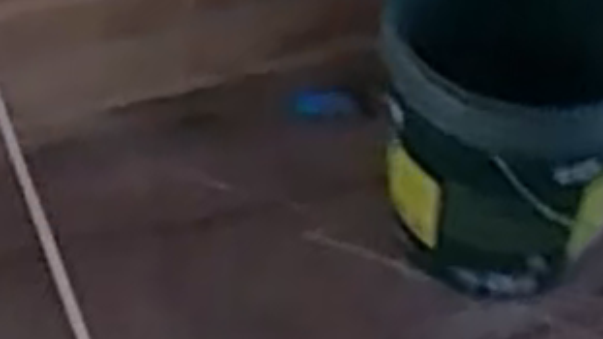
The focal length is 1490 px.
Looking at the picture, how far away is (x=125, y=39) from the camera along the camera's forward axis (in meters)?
1.669

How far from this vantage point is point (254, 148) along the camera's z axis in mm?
1707

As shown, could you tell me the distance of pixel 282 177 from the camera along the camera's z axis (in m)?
1.692

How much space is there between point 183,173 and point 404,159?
281 millimetres

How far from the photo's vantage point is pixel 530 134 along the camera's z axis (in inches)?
56.25

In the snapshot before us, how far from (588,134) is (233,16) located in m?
0.476

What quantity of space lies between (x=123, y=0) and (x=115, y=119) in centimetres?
13.9

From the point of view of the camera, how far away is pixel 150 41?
5.546 feet

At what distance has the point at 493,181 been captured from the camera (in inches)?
58.79

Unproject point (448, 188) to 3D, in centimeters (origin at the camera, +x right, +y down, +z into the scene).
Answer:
(15.1, 2.0, 151.7)

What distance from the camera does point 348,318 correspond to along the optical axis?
5.151 ft

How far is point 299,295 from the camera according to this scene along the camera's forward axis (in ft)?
5.191

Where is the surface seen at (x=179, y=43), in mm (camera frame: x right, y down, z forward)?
(-137, -142, 1701)

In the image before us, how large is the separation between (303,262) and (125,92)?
28.5cm

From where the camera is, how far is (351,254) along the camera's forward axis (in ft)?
5.369

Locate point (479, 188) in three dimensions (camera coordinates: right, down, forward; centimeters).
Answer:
(18.1, 2.0, 150.5)

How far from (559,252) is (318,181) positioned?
0.970 feet

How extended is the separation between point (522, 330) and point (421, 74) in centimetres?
31.3
